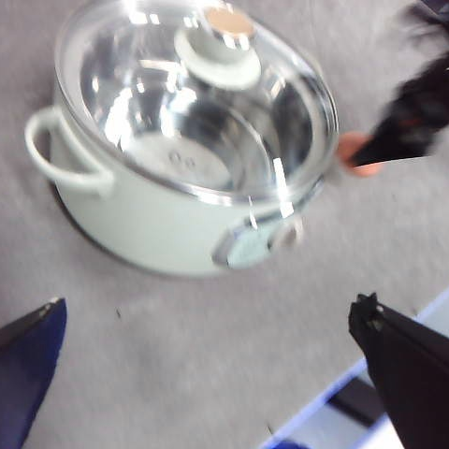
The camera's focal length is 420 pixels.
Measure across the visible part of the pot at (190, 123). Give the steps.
True size ≈ 21.6 cm
Edges: (55, 89), (319, 184)
Size in the image = √((319 − 55)² + (184 − 89)²) = 281 px
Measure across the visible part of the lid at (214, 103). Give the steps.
True size ≈ 24.0 cm
Edges: (63, 28), (329, 161)
Size in the image = √((329 − 63)² + (161 − 28)²) = 297 px
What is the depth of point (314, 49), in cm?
71.2
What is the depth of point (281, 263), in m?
0.46
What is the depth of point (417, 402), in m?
0.10
